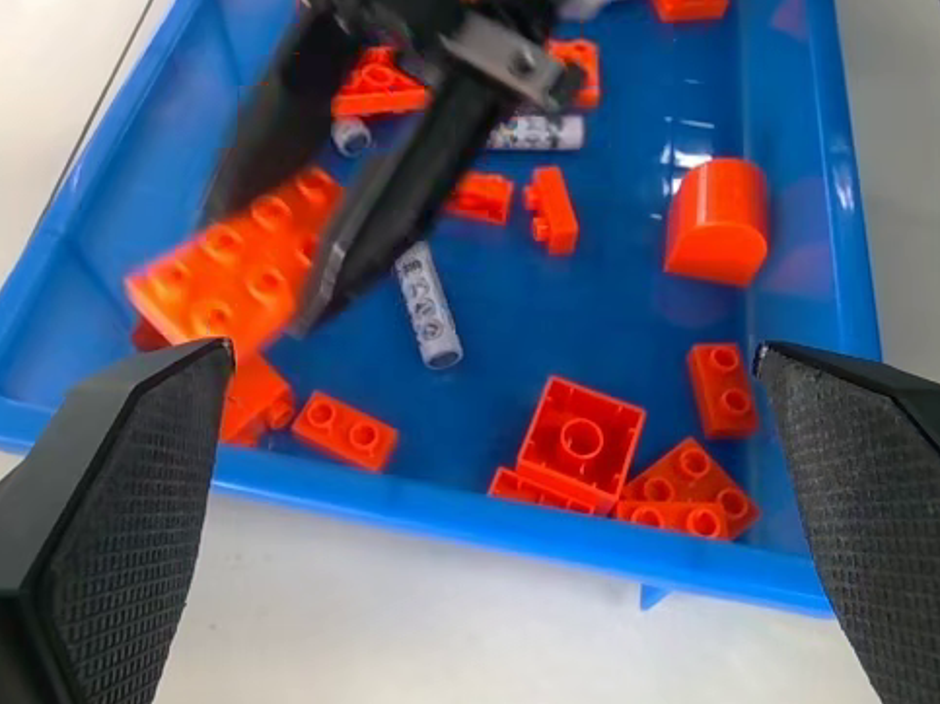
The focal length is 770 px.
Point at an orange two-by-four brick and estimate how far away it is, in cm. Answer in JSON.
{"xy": [232, 282], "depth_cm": 19.3}
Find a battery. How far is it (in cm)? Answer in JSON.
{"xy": [431, 317], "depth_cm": 25.1}
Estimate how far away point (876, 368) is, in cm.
8.5
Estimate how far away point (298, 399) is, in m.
0.249
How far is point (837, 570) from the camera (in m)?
0.084
